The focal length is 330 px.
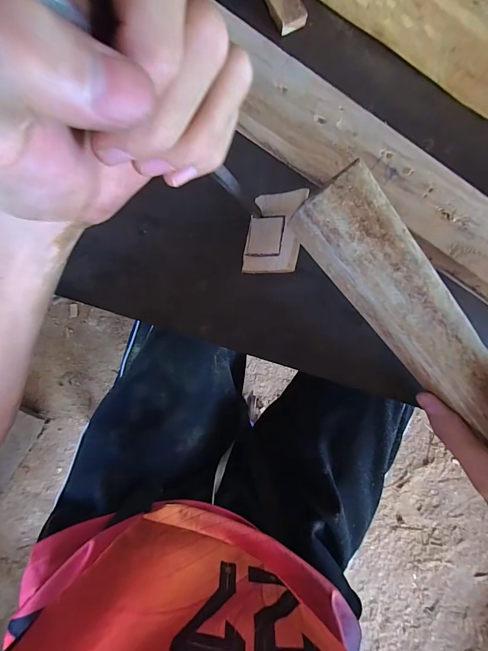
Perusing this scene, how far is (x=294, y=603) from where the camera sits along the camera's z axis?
10.67 inches

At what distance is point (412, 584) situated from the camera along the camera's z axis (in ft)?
3.319

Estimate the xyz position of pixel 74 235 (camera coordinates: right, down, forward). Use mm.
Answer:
(-89, -47, 176)

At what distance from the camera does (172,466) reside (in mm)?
381

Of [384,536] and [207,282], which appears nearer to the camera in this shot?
[207,282]

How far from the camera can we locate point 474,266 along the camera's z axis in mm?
254

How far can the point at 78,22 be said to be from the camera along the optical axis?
79 mm

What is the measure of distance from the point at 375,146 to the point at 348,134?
22 millimetres

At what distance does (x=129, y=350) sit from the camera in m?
0.409

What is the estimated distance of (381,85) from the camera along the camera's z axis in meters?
0.277

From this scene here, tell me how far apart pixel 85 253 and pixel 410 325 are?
228 millimetres

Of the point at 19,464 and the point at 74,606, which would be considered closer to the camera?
the point at 74,606

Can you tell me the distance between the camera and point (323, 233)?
193 mm

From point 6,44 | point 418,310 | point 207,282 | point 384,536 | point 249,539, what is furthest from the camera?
point 384,536

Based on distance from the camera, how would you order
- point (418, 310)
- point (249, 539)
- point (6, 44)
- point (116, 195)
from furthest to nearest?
point (249, 539), point (418, 310), point (116, 195), point (6, 44)

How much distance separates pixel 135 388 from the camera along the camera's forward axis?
37.8cm

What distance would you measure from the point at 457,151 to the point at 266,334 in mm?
229

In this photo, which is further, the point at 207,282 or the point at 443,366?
the point at 207,282

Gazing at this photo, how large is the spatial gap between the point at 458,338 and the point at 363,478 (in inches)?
10.64

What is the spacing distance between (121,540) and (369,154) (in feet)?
1.231

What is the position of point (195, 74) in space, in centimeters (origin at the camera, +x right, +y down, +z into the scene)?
(-1.4, -7.4, 9.8)

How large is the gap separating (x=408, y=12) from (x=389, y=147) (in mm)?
101

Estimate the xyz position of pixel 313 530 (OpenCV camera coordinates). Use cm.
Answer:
(7.8, 22.9, 37.2)
